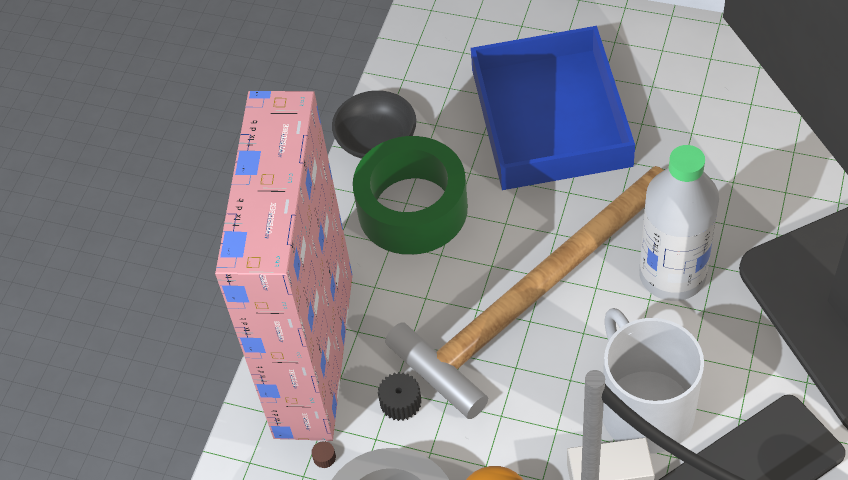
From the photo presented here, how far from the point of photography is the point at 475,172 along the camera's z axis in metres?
1.461

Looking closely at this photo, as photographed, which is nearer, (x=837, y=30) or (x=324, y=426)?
(x=837, y=30)

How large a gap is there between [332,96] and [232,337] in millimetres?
509

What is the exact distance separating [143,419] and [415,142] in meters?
0.969

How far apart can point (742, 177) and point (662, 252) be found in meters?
0.183

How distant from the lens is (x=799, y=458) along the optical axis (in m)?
1.251

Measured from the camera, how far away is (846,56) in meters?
1.184

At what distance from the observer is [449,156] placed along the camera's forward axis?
141.5cm

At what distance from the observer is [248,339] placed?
1.159m

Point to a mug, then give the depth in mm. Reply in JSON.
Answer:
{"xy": [653, 375], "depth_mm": 1311}

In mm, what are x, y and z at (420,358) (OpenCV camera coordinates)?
(-3, 108, 1315)

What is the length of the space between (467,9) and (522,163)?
0.252 m

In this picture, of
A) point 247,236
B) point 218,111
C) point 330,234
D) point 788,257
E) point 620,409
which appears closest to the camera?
point 620,409

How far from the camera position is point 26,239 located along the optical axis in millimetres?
2426

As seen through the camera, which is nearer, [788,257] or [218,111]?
[788,257]

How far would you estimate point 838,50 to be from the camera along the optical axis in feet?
3.914

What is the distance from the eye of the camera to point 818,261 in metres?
1.360

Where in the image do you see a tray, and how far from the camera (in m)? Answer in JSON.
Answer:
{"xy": [551, 108], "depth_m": 1.497}

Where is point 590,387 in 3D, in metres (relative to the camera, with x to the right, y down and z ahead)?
(0.100, 0.089, 0.867)
